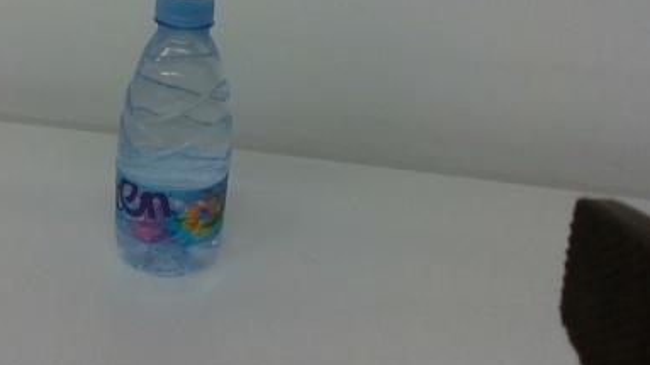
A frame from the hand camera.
Relative to the gripper, how far over to the left or right is the blue cap, in centimetres? -> 3.4 cm left.
fingertips to the blue cap, forward component along the approach axis only, in centimetres? -> 28.4 cm.
